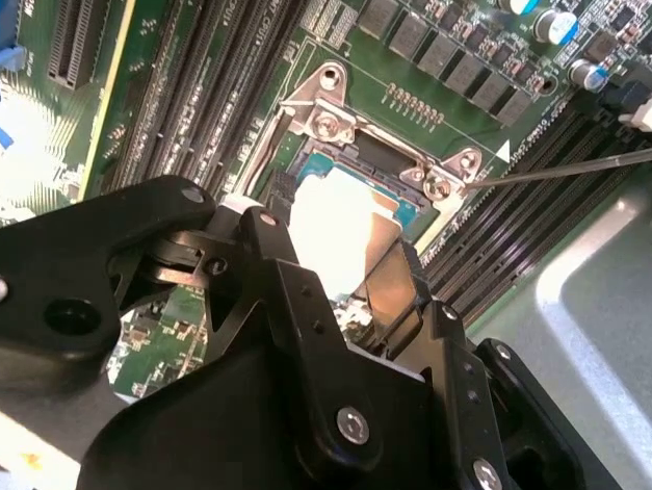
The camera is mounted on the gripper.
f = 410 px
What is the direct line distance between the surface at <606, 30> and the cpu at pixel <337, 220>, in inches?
3.9 inches.
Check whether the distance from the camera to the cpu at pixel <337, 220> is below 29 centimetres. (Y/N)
Y.
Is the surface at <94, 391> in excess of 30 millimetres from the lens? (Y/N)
Y.
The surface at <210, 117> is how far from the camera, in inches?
5.0 inches.
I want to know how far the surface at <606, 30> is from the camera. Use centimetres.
12.0 centimetres.
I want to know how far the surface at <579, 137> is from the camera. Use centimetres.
13.9 centimetres.
